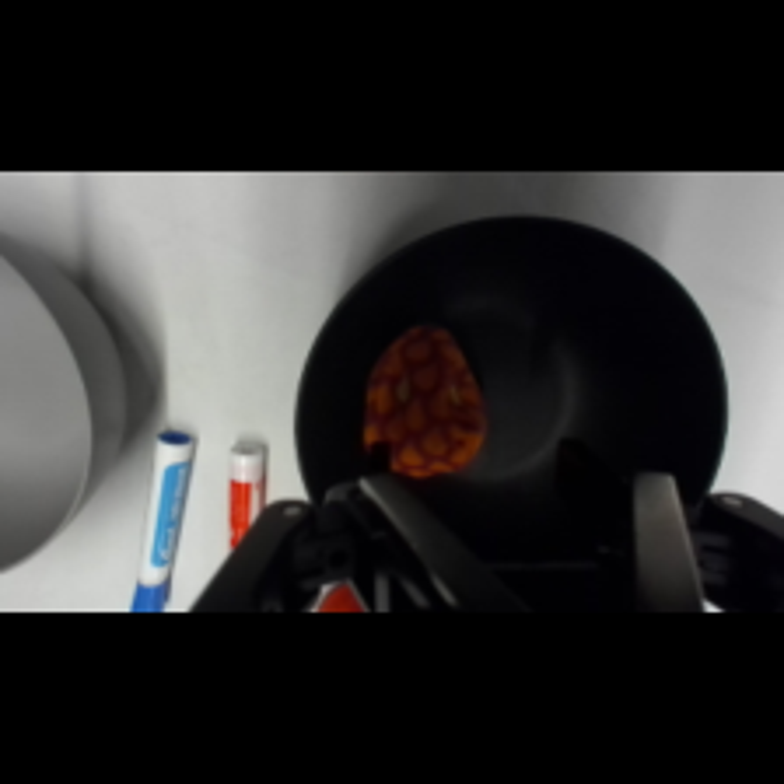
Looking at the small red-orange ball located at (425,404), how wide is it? Roughly 56 mm
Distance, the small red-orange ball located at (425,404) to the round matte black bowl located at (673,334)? Roughly 108 mm
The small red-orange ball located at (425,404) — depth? Roughly 203 mm
